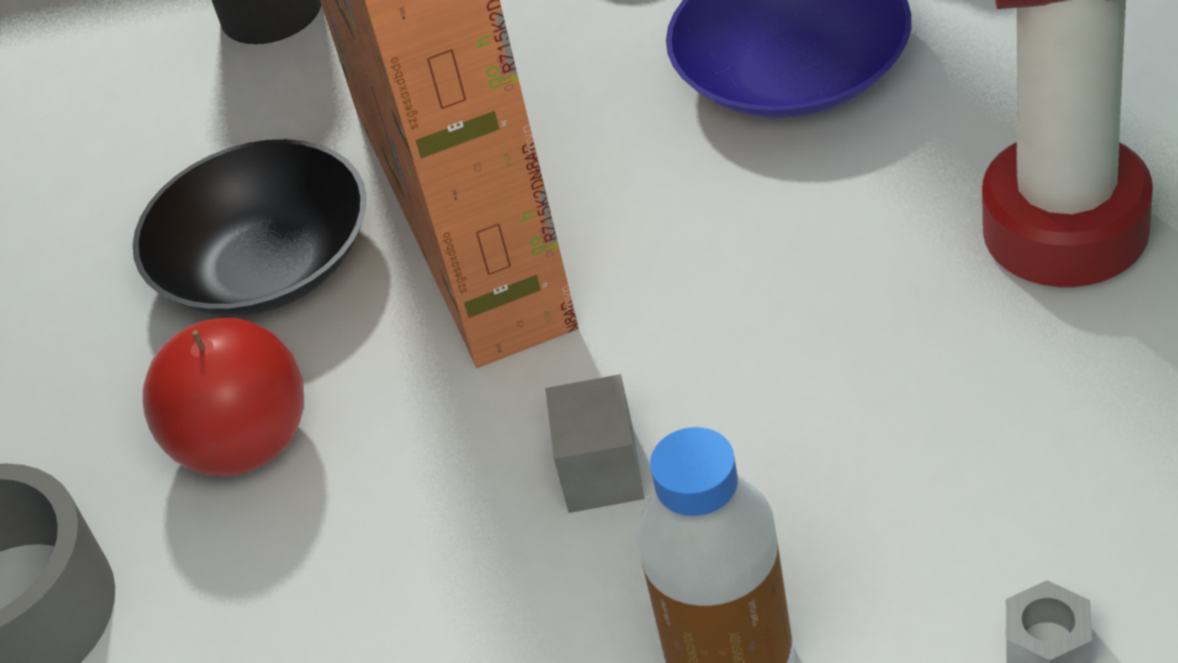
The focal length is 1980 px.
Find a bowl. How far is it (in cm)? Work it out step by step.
Position in the image: (786, 50)
Edge pixels: (670, 58), (897, 58)
Size in the image = 897 - 670 = 227 px
Actual size ≈ 11.5 cm
Depth = focal length · actual size / size in the image = 1980 · 11.5 / 227 = 100.3 cm
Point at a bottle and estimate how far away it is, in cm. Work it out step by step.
Position in the image: (712, 557)
Edge pixels: (641, 560), (777, 539)
Size in the image = √((777 - 641)² + (560 - 539)²) = 138 px
Actual size ≈ 5.0 cm
Depth = focal length · actual size / size in the image = 1980 · 5.0 / 138 = 71.7 cm
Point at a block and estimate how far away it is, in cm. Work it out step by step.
Position in the image: (594, 443)
Edge pixels: (582, 381), (605, 506)
Size in the image = √((605 - 582)² + (506 - 381)²) = 127 px
Actual size ≈ 5.4 cm
Depth = focal length · actual size / size in the image = 1980 · 5.4 / 127 = 84.2 cm
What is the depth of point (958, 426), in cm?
85.9
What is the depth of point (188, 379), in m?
0.862
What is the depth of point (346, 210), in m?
0.992
